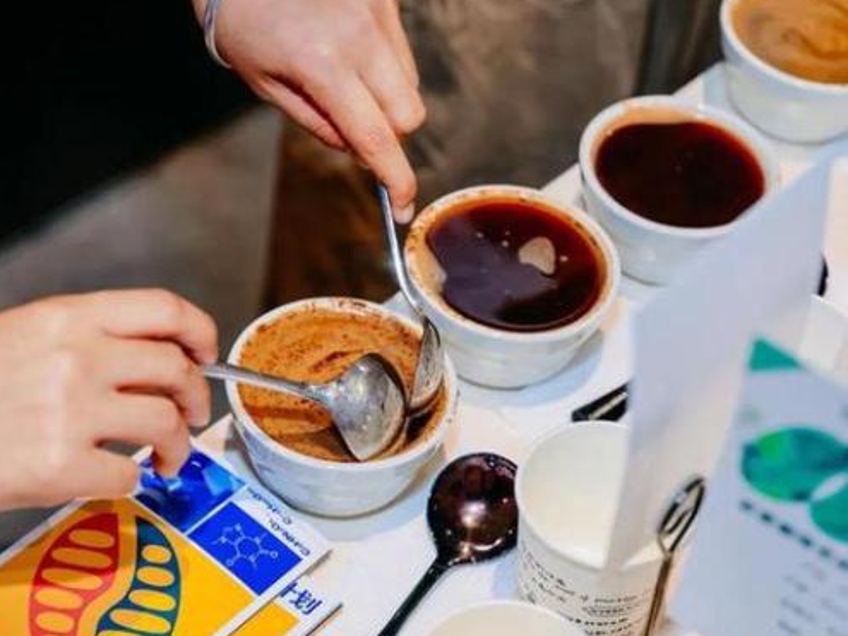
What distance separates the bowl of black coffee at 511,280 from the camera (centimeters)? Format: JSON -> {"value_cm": 104.4}
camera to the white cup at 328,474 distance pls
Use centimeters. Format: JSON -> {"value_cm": 94.5}
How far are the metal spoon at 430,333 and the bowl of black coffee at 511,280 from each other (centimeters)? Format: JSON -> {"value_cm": 6.4}
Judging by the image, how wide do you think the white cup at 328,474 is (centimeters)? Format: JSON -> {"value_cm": 9.6}
